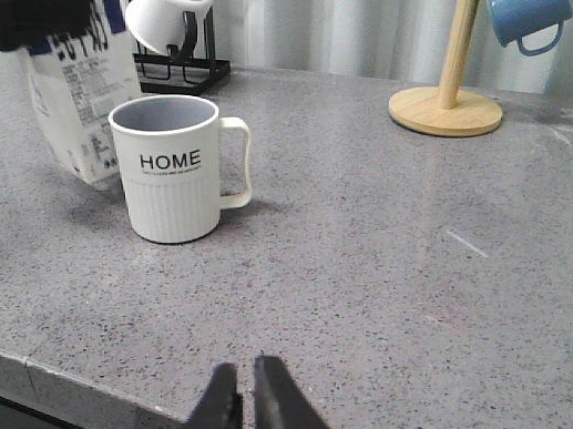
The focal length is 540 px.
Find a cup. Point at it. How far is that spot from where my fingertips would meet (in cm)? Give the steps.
Where the fingertips would meet: at (253, 402), depth ≈ 11.7 cm
Cup: at (165, 133), depth ≈ 35.2 cm
Ahead = object depth - fingertip depth = 35.2 - 11.7 = 23.5 cm
Right of the fingertips ≈ -5.6 cm
Down from the fingertips ≈ -11.0 cm
Distance = sqrt(ahead^2 + right^2 + down^2) = sqrt(23.5^2 + (-5.6)^2 + (-11.0)^2) = 26.5 cm
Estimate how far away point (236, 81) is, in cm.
77.0
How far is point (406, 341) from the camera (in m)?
0.321
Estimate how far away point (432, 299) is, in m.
0.353
